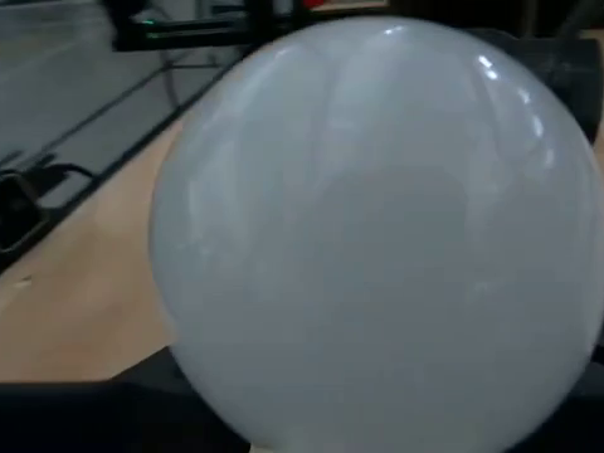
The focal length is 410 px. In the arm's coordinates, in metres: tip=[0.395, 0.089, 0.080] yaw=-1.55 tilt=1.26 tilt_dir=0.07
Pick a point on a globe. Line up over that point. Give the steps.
Globe: pixel (385, 233)
Going straight down, the gripper lands at: (363, 448)
Gap right in the picture: about 0.007 m
Gap up in the picture: about -0.033 m (as if seen from straight overhead; perspective puts the point's pixel above the landing spot)
Picture right, in the arm's axes = (cos(yaw), sin(yaw)) = (cos(-1.55), sin(-1.55)) = (0.021, -1.000)
Picture up, in the arm's axes = (-sin(yaw), cos(yaw)) = (1.000, 0.021)
Move = gap right * picture right + gap up * picture up = 0.007 * (0.021, -1.000) + (-0.033) * (1.000, 0.021) = (-0.033, -0.008) m
New position = tip + move = (0.395, 0.089) + (-0.033, -0.008) = (0.362, 0.081) m
Distance to move = sqrt((-0.033)^2 + (-0.008)^2) = 0.034 m
Lined up before moving (within 0.02 m)? 0.034 >= 0.02, so no
